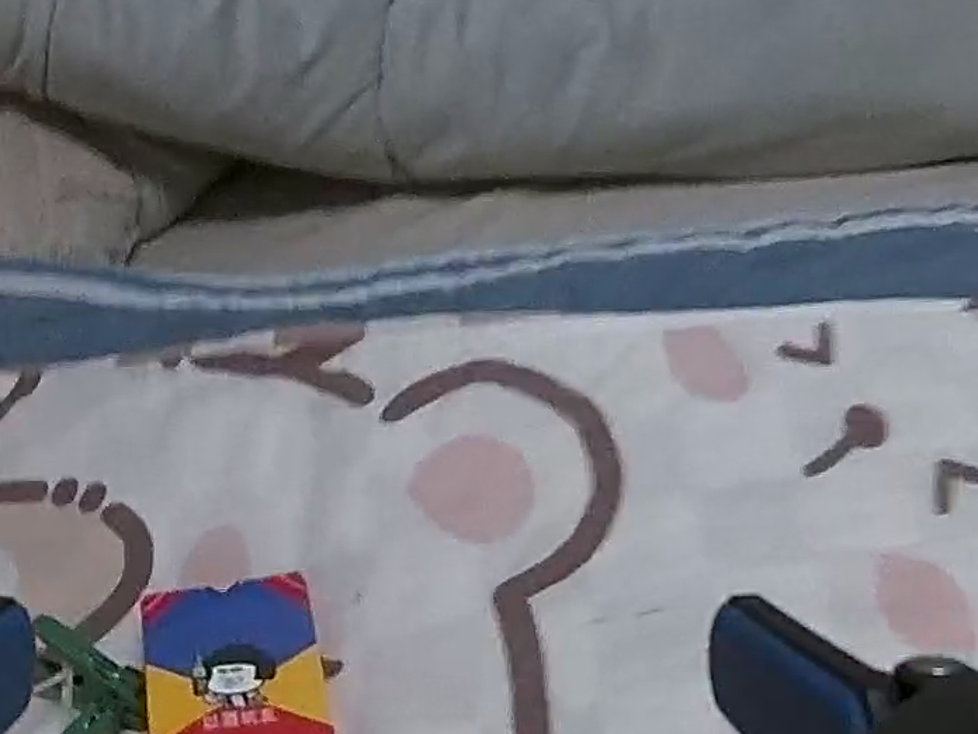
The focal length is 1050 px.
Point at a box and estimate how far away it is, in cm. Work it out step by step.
Pixel: (236, 681)
Edge pixels: (148, 715), (327, 691)
Apparent size = sqrt((327 - 148)^2 + (715 - 691)^2) = 181 px
Actual size: about 5.8 cm
Distance = focal length * actual size / apparent size = 1050 * 5.8 / 181 = 33.6 cm
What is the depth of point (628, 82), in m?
0.539
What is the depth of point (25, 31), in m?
0.526
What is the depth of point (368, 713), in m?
0.324
